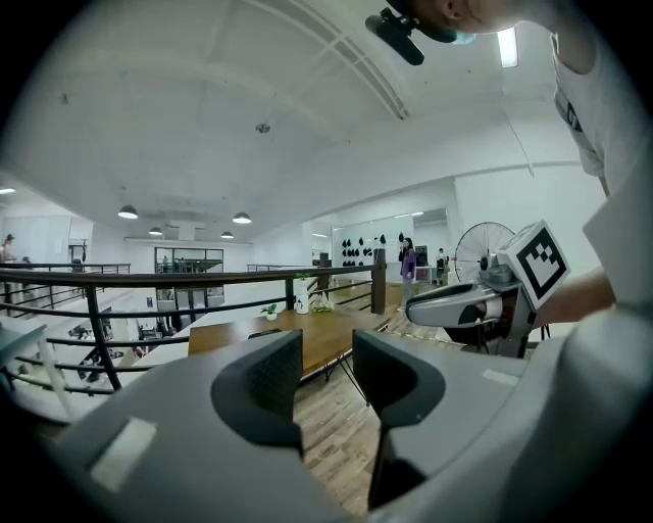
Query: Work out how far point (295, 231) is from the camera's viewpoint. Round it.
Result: Point (295, 231) lies at roughly 435 cm from the camera.
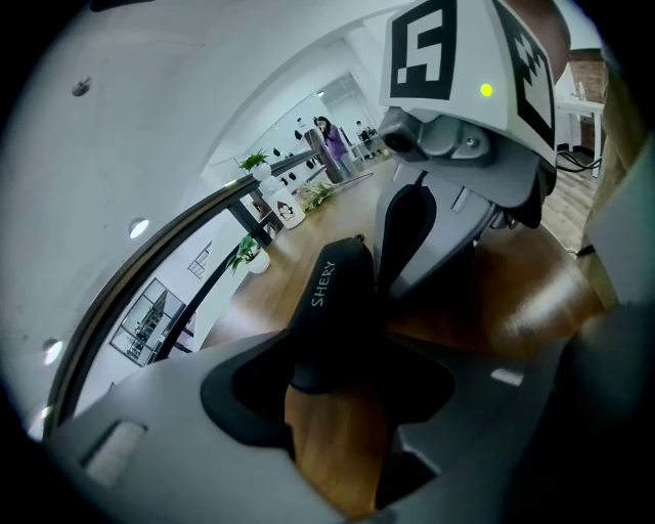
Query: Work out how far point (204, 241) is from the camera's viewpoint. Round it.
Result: Point (204, 241) lies at roughly 357 cm from the camera.
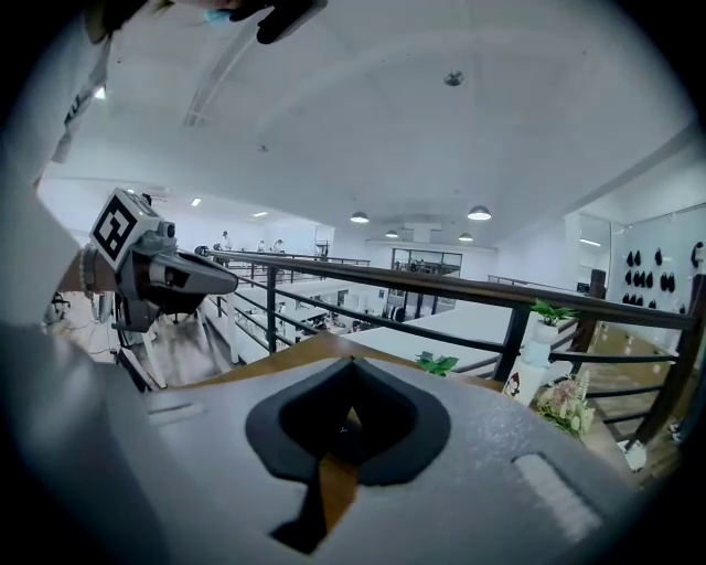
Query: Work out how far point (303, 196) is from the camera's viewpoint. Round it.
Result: Point (303, 196) lies at roughly 386 cm from the camera.
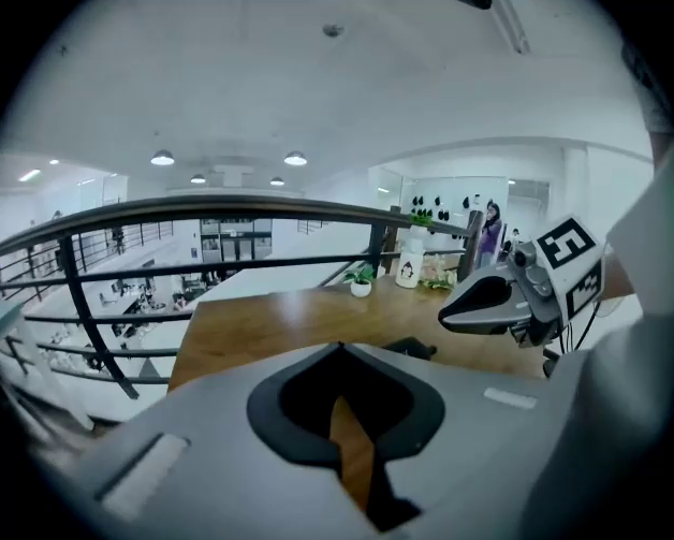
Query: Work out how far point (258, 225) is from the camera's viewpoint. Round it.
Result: Point (258, 225) lies at roughly 562 cm from the camera.
